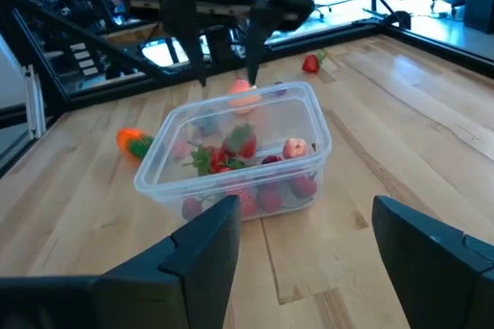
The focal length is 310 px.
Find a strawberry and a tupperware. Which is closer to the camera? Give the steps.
Strawberry: at (269, 198), depth ≈ 26.7 cm
Tupperware: at (279, 108), depth ≈ 37.4 cm
Depths: 26.7 < 37.4
Closer: strawberry
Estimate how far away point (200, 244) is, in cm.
6.9
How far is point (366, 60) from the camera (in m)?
0.59
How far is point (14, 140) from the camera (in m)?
0.58
